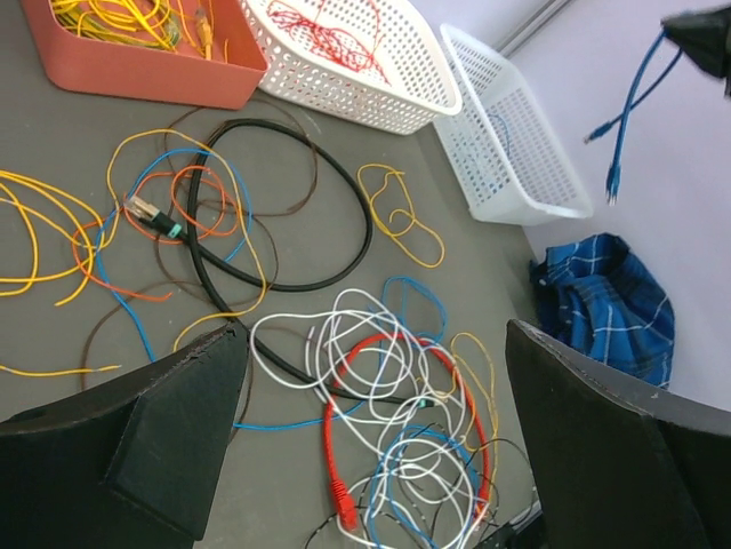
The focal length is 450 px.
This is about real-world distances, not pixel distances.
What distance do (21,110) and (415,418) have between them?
0.424m

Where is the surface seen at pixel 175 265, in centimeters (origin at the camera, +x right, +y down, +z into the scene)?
(-15.8, -0.8, 35.8)

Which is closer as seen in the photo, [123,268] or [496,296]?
[123,268]

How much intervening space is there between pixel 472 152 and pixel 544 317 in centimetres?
27.7

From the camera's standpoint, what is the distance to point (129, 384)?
92 mm

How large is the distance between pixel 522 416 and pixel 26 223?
13.25 inches

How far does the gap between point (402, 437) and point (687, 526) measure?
38.2 cm

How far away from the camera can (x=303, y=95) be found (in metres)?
0.522

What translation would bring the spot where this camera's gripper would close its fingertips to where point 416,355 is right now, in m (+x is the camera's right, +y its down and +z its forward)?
(0.048, 0.068, 0.341)

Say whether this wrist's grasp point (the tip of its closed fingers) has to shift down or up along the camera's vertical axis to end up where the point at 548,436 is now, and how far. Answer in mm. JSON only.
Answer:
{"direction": "down", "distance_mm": 21}

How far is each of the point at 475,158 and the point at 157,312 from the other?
51.5cm

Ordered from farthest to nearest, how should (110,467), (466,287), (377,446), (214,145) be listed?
1. (466,287)
2. (214,145)
3. (377,446)
4. (110,467)

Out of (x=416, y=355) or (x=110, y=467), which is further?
(x=416, y=355)

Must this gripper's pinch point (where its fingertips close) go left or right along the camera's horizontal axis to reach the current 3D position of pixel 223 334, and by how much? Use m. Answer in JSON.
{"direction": "left", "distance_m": 0.044}

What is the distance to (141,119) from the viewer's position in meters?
0.396

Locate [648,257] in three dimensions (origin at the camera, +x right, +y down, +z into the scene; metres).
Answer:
(0.451, -0.028, 0.720)

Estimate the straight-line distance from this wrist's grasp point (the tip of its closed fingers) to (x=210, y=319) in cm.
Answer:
24.5

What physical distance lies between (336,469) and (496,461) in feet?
0.720

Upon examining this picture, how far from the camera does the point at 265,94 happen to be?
0.516 m

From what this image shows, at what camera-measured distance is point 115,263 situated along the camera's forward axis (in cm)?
32.8

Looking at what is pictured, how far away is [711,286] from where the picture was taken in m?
0.659

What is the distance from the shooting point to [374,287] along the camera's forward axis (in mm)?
493

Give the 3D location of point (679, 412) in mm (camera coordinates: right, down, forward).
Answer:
(51, 23, 74)

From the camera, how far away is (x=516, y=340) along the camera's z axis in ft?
0.449

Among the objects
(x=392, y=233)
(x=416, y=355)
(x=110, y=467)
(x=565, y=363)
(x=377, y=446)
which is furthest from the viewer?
(x=392, y=233)

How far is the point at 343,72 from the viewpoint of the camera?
48.3 centimetres

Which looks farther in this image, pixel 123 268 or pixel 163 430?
pixel 123 268
